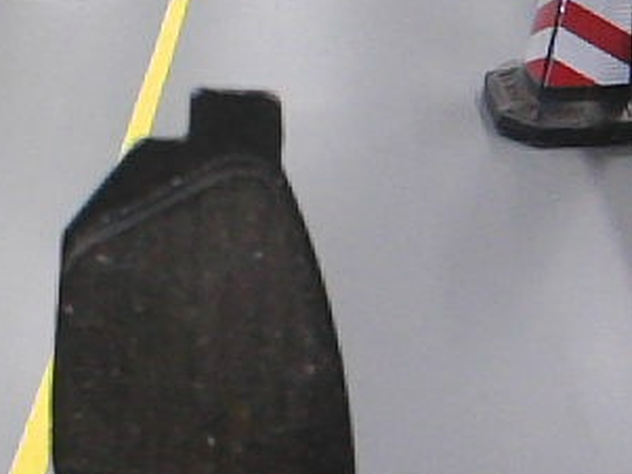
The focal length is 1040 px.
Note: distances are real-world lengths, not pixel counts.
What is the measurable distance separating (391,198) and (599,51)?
1.906 feet

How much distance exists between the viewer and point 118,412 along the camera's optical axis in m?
0.12

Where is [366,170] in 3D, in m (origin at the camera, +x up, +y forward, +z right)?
(0.145, 2.330, 0.109)

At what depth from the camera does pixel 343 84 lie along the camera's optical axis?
2.71 metres

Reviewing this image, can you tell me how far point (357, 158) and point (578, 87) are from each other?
511 millimetres

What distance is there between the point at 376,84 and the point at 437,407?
4.041ft

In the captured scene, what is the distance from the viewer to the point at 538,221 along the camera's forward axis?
7.025ft

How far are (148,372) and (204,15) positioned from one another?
3116 mm

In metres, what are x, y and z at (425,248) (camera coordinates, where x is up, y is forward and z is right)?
(-0.024, 2.061, 0.211)

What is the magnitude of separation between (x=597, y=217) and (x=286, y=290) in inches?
82.94

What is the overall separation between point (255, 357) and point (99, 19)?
10.314 ft

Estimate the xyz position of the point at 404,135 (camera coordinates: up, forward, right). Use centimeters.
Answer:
(23.5, 247.2, 20.2)

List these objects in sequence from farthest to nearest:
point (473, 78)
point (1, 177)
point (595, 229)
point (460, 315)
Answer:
point (473, 78) → point (1, 177) → point (595, 229) → point (460, 315)

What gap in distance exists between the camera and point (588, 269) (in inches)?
78.67

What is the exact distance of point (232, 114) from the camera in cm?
14.4

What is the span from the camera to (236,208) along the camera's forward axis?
128 millimetres

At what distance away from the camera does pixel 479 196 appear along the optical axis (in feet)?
7.31

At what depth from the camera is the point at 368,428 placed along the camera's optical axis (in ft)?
5.32

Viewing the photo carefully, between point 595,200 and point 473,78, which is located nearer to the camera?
point 595,200

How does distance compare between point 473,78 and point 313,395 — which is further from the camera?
point 473,78

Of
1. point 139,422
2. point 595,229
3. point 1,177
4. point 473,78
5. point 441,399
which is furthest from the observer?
point 473,78

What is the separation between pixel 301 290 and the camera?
0.12 metres

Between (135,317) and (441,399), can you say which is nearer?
(135,317)
